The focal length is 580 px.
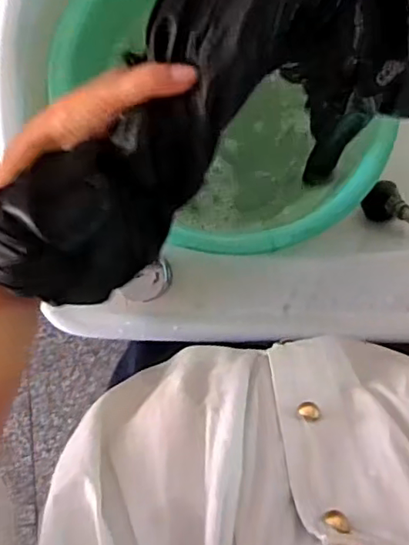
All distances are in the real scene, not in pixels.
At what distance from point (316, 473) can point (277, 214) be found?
469 mm

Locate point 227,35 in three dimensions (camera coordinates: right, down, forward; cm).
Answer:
(1.3, -13.5, 32.6)

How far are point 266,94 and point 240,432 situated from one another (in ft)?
1.61

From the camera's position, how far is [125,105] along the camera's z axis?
35.0 centimetres

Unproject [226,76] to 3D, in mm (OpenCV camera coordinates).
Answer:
(13, -113, 331)

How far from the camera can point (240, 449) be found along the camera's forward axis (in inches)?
10.49

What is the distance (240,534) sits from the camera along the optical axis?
236mm

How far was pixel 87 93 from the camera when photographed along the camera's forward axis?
1.166 ft

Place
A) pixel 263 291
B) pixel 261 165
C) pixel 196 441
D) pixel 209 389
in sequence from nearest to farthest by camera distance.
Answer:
pixel 196 441
pixel 209 389
pixel 263 291
pixel 261 165

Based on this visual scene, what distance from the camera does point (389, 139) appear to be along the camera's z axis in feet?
1.91

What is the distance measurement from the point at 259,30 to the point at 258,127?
36.0 centimetres

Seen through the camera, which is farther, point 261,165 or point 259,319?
point 261,165

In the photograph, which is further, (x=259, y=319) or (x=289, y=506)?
(x=259, y=319)

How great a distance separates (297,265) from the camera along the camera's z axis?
63.5cm

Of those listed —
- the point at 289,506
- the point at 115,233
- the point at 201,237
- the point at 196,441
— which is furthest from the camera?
the point at 201,237

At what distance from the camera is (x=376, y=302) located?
631mm

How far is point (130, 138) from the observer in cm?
34.9

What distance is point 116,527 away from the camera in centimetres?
24.4

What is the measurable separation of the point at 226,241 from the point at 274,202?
0.449 ft

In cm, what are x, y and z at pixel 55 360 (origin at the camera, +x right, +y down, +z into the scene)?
(-32.6, 19.4, 131.0)

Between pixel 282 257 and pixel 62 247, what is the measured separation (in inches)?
14.29

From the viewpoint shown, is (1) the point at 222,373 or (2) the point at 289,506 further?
(1) the point at 222,373

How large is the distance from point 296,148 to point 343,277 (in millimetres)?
172
